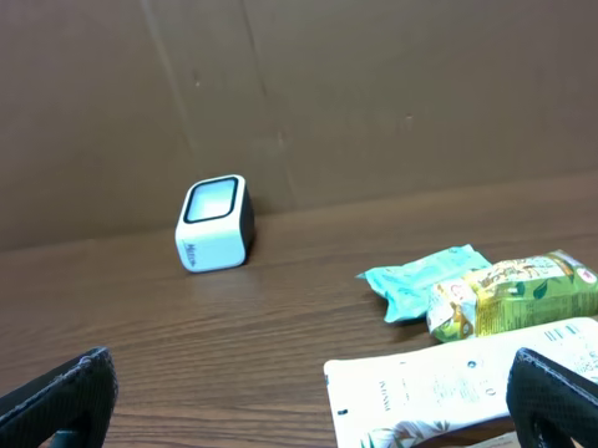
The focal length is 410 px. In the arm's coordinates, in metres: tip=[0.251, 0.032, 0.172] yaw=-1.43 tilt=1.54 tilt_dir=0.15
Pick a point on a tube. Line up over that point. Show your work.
Tube: pixel (411, 396)
Spot straight below the gripper: below the picture
Offset right in the picture ≈ 0.033 m
Offset up in the picture ≈ 0.116 m
Picture right, in the arm's axes = (cos(yaw), sin(yaw)) = (cos(-1.43), sin(-1.43)) = (0.140, -0.990)
Picture up, in the arm's axes = (-sin(yaw), cos(yaw)) = (0.990, 0.140)
Move = offset right × picture right + offset up × picture up = 0.033 × (0.140, -0.990) + 0.116 × (0.990, 0.140) = (0.119, -0.016) m
Target = tip + move = (0.251, 0.032) + (0.119, -0.016) = (0.370, 0.016) m
Distance to move = √(0.119² + (-0.016)²) = 0.120 m
Lined up before the move (within 0.02 m)? 0.120 ≥ 0.02, so no
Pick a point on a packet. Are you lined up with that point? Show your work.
Packet: pixel (531, 291)
Spot straight below the gripper: below the picture
Offset right in the picture ≈ 0.138 m
Offset up in the picture ≈ 0.179 m
Picture right, in the arm's axes = (cos(yaw), sin(yaw)) = (cos(-1.43), sin(-1.43)) = (0.140, -0.990)
Picture up, in the arm's axes = (-sin(yaw), cos(yaw)) = (0.990, 0.140)
Move = offset right × picture right + offset up × picture up = 0.138 × (0.140, -0.990) + 0.179 × (0.990, 0.140) = (0.197, -0.112) m
Target = tip + move = (0.251, 0.032) + (0.197, -0.112) = (0.448, -0.080) m
Distance to move = √(0.197² + (-0.112)²) = 0.227 m
Lined up (within 0.02 m)? 0.227 ≥ 0.02, so no
